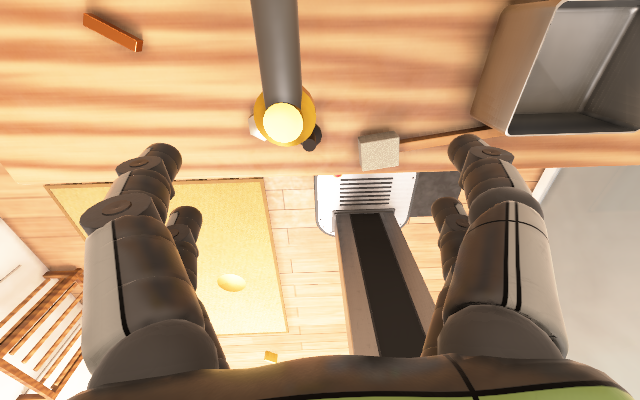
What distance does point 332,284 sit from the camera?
1.88 meters

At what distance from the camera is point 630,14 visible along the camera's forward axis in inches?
12.80

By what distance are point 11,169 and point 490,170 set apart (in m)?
0.67

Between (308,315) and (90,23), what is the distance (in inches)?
84.82

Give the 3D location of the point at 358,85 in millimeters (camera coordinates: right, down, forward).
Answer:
(56, -167, 366)

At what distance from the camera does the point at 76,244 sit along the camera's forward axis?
1.58m

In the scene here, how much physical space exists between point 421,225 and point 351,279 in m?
0.90

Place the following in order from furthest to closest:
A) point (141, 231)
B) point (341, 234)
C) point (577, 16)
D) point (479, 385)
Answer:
point (341, 234), point (577, 16), point (141, 231), point (479, 385)

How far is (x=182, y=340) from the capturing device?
0.04 metres

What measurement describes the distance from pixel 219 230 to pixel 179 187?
0.34 meters

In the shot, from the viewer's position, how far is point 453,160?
120 millimetres

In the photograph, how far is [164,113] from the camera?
0.38 metres

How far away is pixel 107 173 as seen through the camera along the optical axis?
43.2cm

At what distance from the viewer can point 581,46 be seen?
34.4cm

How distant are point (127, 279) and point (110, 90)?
440 mm

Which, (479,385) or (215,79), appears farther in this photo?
(215,79)

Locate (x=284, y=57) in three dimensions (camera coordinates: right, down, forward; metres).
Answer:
(-0.028, -0.113, 0.198)

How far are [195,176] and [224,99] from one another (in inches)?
5.90

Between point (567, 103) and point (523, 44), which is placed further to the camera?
point (567, 103)

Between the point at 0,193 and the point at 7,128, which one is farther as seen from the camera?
the point at 0,193

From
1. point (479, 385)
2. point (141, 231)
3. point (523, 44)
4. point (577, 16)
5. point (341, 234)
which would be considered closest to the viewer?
point (479, 385)

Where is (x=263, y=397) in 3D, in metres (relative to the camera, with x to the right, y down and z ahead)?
(-0.007, 0.024, 0.030)

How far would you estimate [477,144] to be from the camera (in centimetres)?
11.0
